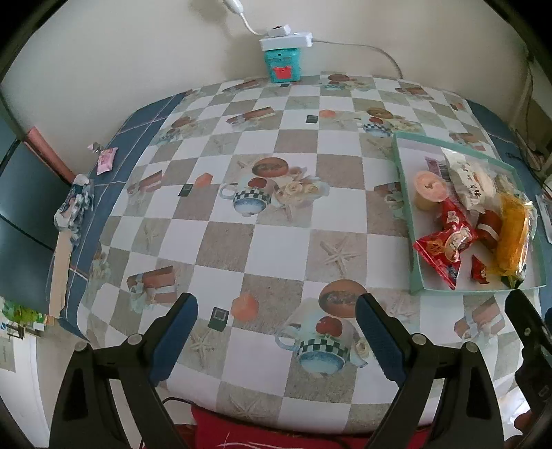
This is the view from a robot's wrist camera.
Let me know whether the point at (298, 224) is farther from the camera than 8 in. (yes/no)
yes
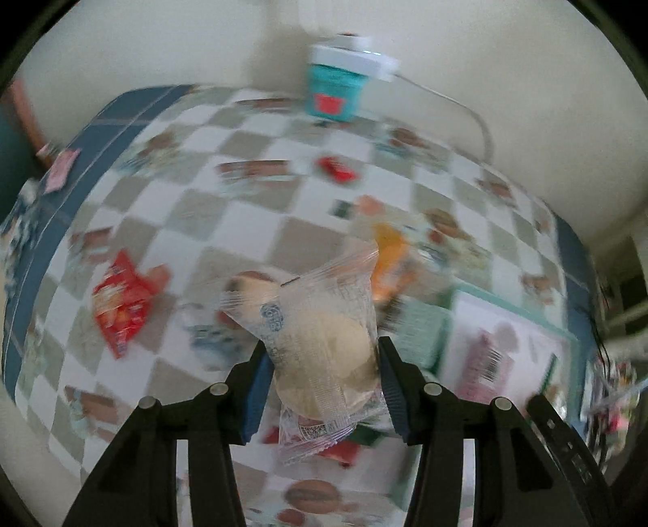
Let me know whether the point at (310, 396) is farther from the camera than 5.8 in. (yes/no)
no
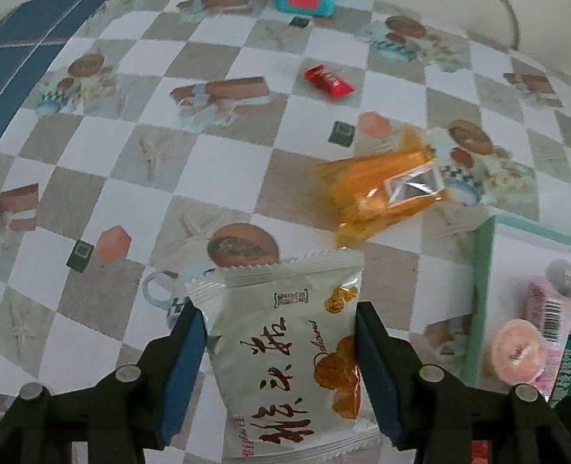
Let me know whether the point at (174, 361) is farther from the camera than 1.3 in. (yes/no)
yes
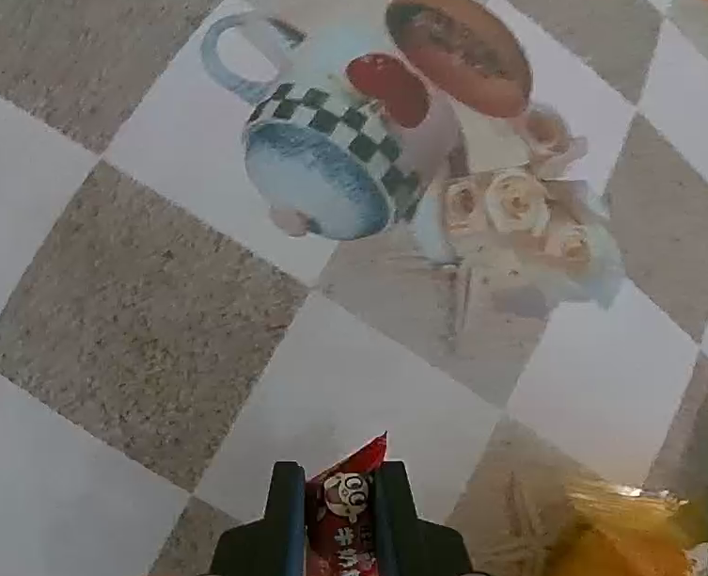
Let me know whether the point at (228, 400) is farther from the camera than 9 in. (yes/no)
no
